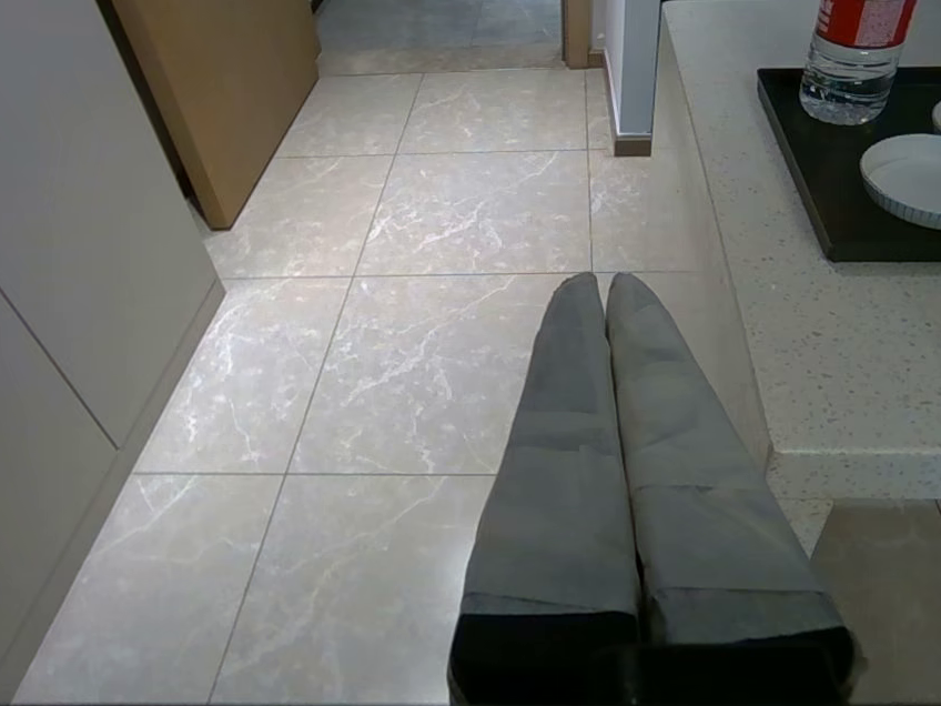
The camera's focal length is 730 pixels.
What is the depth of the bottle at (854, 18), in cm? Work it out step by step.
True size ≈ 6.2 cm
Edge pixels: (819, 10), (906, 31)
Apparent size = sqrt((906 - 819)^2 + (31 - 10)^2) = 89 px
Depth = focal length * true size / apparent size = 730 * 6.2 / 89 = 50.9 cm
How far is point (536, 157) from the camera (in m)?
2.331
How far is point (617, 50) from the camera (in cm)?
220.6
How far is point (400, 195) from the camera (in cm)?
219.4
